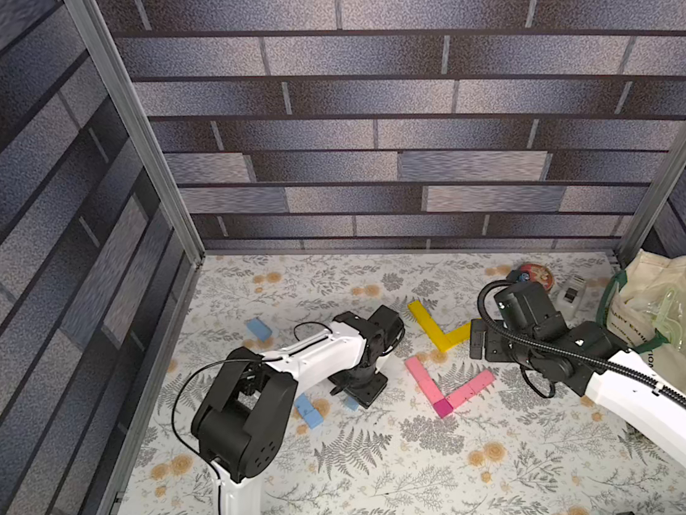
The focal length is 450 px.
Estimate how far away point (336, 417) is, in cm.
93.6
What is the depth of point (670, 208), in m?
1.09
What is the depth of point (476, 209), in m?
1.17
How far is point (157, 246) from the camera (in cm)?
108.3
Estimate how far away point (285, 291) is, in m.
1.15
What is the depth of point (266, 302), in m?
1.13
